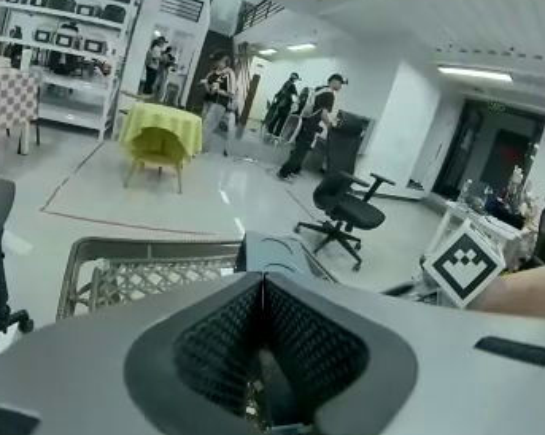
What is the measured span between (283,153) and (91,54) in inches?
129.34

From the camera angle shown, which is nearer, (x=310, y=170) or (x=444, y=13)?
(x=444, y=13)

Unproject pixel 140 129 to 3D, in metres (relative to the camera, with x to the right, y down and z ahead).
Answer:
(-1.003, -0.624, 1.570)

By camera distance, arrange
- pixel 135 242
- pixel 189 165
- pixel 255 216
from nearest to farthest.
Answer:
pixel 135 242 → pixel 255 216 → pixel 189 165

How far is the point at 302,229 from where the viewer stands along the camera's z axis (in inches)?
94.10

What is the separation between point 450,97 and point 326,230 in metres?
4.63

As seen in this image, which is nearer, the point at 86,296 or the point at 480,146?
the point at 86,296

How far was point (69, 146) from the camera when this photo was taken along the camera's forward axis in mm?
2095

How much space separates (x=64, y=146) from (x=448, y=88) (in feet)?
21.76

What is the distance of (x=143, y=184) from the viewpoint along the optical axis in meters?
2.08

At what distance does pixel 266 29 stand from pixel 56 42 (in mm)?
4107

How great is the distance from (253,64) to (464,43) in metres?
4.36

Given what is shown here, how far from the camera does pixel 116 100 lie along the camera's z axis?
2722 millimetres

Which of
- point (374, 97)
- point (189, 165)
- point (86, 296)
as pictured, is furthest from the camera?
point (374, 97)

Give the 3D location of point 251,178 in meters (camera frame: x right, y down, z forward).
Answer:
(-0.280, -0.517, 3.194)

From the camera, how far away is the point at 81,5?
1.64 m

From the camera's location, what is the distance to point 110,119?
2.79 m

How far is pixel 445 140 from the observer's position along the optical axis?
14.894ft

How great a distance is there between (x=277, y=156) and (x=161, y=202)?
8.413 feet

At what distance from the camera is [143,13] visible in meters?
2.20

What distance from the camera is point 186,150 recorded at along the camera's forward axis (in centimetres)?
181.4

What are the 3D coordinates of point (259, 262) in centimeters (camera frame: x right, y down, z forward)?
(-2.7, 9.8, 52.8)

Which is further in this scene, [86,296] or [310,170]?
[310,170]
